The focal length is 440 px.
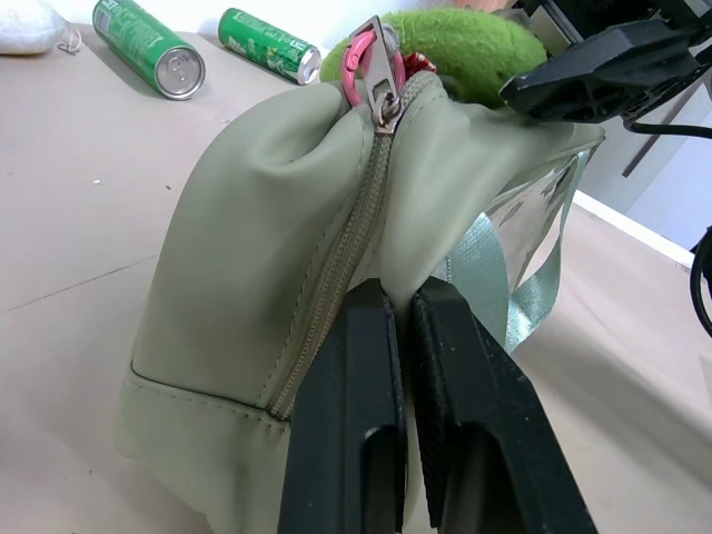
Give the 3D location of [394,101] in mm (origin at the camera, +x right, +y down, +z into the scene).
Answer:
(9, -41, 106)

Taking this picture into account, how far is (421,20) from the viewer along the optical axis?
125mm

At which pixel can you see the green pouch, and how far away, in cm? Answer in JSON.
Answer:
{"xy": [255, 223], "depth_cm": 10.1}

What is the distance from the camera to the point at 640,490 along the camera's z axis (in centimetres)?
24.9

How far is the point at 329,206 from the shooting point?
10.1cm

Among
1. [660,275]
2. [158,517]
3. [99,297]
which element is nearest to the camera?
[158,517]

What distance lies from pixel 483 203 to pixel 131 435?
4.61 inches

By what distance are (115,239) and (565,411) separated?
0.972 ft

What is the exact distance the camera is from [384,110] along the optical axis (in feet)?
0.346

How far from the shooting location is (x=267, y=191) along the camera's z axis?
0.325 ft

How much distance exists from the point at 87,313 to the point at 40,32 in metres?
0.319

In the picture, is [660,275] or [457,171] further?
[660,275]

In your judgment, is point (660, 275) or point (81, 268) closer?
point (81, 268)

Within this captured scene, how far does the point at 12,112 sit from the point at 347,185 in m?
0.340

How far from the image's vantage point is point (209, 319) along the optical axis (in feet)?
0.349

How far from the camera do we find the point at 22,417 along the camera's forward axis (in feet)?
0.527

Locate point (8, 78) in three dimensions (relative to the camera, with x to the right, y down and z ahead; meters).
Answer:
(-0.283, -0.155, 0.347)

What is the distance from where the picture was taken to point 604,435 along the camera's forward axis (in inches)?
10.82
